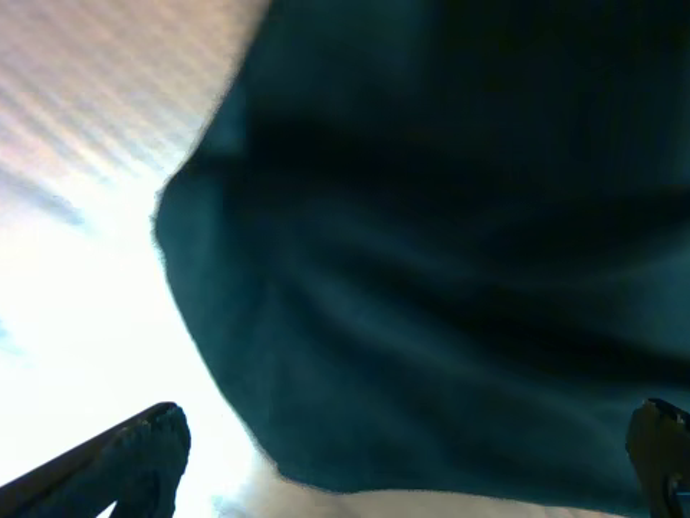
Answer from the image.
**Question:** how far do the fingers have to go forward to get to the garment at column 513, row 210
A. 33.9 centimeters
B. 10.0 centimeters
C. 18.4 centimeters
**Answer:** B

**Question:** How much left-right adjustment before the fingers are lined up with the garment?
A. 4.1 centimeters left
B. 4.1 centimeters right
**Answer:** B

